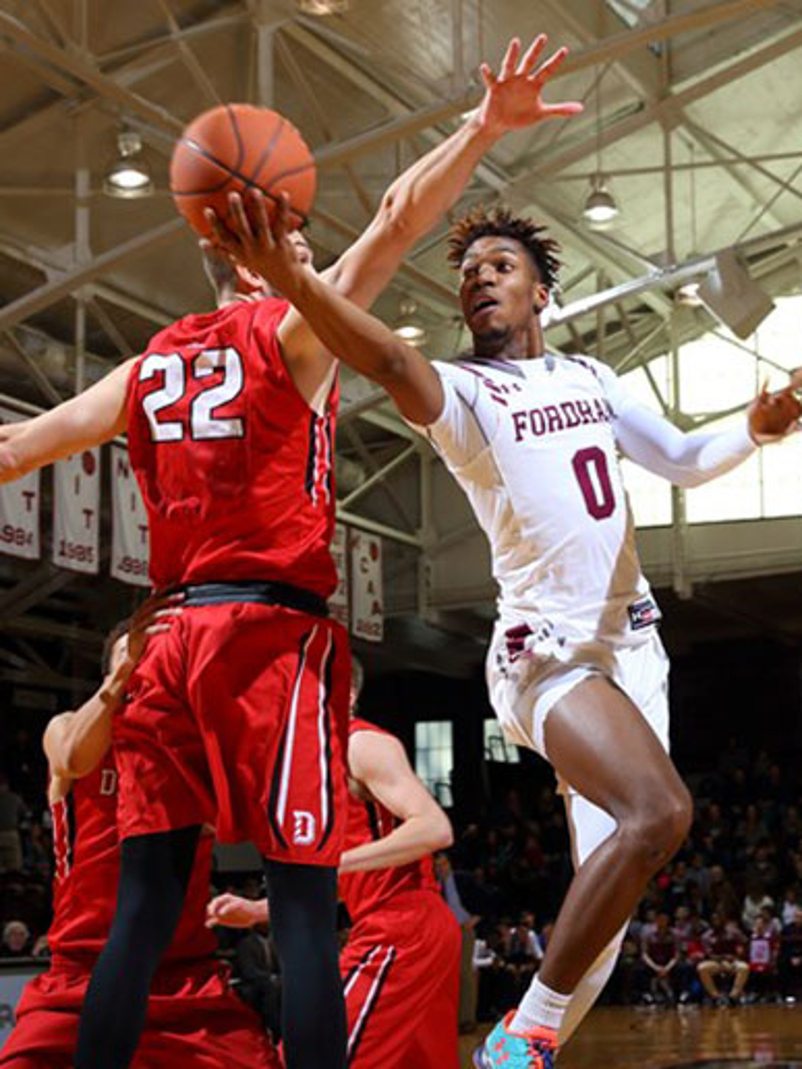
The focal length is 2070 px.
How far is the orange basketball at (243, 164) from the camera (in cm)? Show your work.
Opposite edges: (169, 171), (317, 171)
Actual span ≈ 26.7 cm
Apparent span = 317 − 169 = 148 px
Depth = focal length × actual span / apparent span = 2070 × 26.7 / 148 = 373.4 cm
